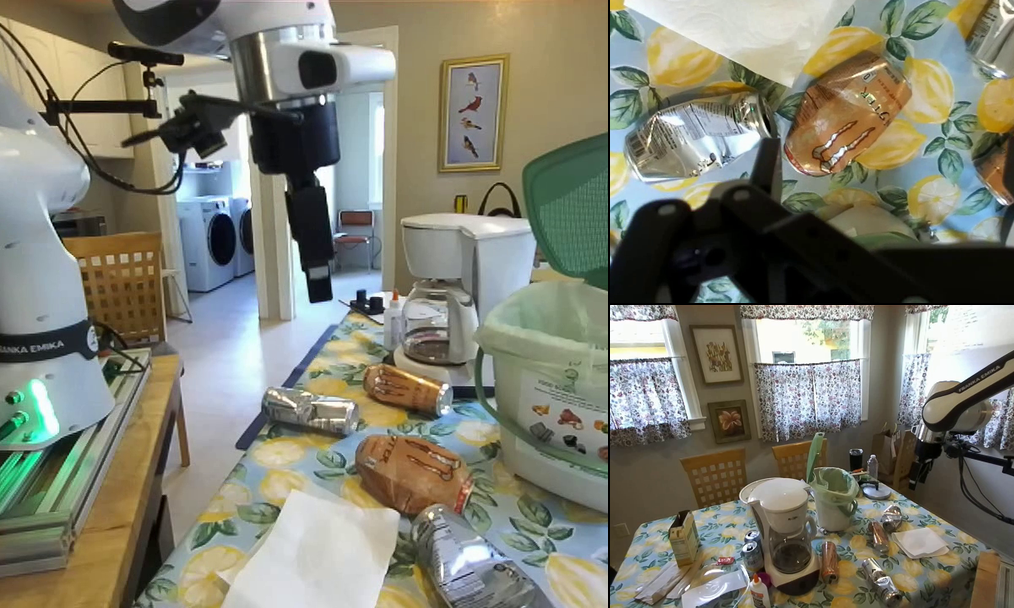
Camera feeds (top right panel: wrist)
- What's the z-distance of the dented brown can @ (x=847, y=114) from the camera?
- 16.7 inches
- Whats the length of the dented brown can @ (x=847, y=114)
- 5.6 inches
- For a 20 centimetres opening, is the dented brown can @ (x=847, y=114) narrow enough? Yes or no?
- yes
